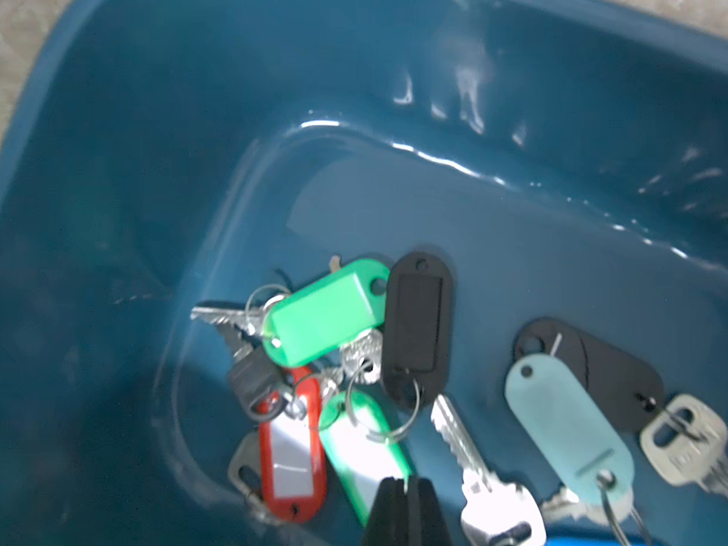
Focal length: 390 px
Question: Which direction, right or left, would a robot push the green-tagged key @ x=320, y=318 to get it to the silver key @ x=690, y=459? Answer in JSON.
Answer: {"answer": "right"}

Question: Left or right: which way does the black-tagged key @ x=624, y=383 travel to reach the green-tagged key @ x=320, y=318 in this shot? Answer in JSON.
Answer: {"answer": "left"}

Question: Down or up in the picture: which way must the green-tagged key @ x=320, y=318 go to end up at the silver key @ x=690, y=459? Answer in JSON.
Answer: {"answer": "down"}

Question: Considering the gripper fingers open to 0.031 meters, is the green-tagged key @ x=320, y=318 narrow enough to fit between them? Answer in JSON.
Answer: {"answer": true}

